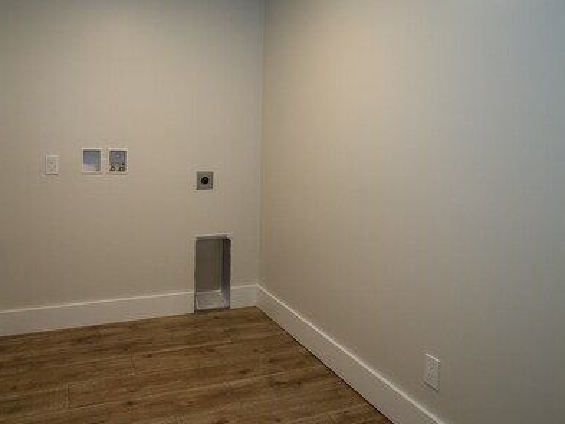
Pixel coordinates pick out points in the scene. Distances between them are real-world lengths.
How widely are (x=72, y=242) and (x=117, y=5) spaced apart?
1.60 m

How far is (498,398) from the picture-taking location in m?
1.65

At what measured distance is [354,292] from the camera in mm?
2390

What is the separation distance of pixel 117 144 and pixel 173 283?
1.08 m

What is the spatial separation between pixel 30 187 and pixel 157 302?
46.2 inches

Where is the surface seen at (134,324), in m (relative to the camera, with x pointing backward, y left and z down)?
(-2.96, 1.05, 0.79)

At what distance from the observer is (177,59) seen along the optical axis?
2.94 meters

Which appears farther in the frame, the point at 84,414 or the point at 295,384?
the point at 295,384

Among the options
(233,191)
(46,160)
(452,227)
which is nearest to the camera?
(452,227)

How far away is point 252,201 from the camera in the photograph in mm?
3357

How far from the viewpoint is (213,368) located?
244cm

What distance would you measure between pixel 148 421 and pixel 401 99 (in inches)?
73.1

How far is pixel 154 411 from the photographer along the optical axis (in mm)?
2008

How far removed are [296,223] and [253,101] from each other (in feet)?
3.36

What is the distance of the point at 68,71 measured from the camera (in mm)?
2623

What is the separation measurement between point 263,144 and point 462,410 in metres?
2.15

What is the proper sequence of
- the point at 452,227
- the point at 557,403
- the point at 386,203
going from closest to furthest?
the point at 557,403 < the point at 452,227 < the point at 386,203

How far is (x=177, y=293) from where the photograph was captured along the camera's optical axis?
3149 mm

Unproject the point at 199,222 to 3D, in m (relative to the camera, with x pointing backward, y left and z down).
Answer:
(-3.17, 0.63, 0.07)

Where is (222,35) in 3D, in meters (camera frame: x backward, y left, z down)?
(-3.08, 0.45, -1.28)

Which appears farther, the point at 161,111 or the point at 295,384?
the point at 161,111

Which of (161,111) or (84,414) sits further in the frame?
(161,111)

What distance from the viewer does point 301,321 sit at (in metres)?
2.86
